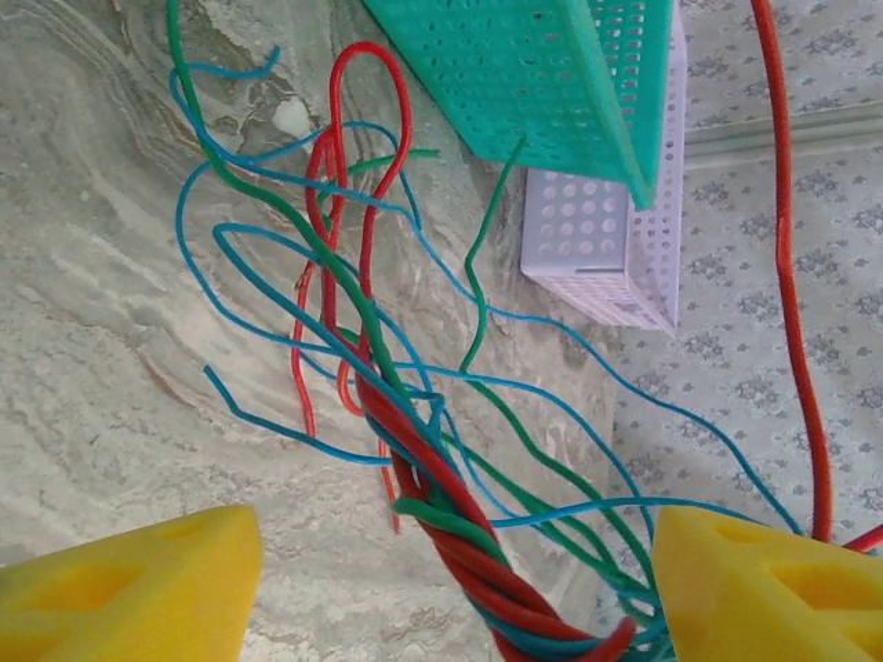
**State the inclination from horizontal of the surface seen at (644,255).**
86°.

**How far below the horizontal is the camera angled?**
31°.

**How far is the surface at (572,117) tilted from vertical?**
26°.

